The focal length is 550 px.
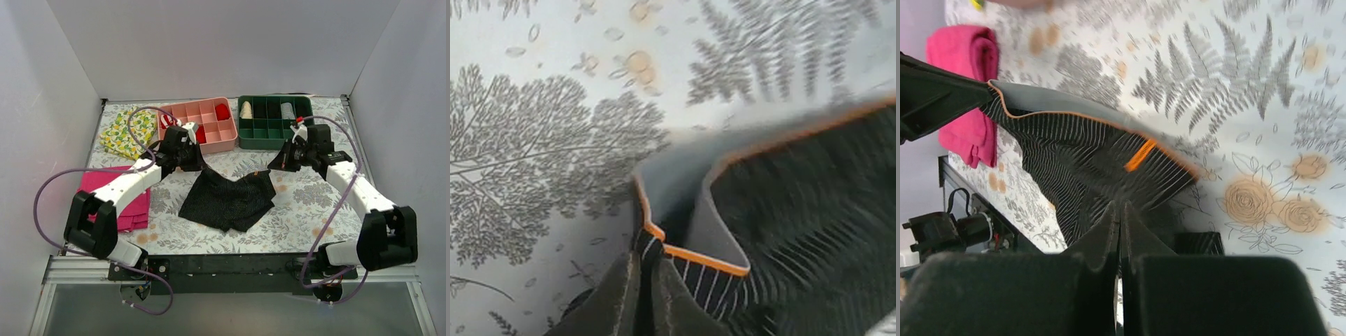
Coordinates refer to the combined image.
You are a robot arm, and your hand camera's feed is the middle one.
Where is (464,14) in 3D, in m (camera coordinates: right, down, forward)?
(-0.088, -0.065, 0.232)

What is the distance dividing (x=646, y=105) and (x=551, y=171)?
58 millimetres

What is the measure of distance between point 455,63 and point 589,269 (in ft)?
0.372

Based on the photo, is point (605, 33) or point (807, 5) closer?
point (605, 33)

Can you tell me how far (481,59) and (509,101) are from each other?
0.83 inches

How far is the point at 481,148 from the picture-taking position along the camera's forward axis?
0.239 meters

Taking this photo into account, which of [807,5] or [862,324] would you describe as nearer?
[807,5]

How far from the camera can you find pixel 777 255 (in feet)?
0.946

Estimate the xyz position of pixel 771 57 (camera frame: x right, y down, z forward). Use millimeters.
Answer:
(55, -60, 310)

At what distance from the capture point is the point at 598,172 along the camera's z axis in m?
0.267

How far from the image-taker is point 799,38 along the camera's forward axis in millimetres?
318

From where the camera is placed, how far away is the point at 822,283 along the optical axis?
31.1 cm

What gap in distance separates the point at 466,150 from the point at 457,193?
19mm

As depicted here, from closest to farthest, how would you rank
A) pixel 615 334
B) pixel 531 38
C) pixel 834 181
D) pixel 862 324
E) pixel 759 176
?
pixel 615 334 → pixel 531 38 → pixel 759 176 → pixel 834 181 → pixel 862 324

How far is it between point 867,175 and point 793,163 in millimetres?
51

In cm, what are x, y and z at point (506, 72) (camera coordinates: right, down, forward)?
(-7.4, -4.2, 24.2)

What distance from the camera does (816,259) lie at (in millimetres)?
303

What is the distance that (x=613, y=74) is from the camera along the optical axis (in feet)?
0.873

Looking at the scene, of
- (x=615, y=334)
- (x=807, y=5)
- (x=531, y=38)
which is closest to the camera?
(x=615, y=334)

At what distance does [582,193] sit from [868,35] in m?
0.203

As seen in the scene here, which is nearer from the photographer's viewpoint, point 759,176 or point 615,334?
point 615,334

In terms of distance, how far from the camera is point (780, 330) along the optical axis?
12.06 inches

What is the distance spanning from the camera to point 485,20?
0.236 metres
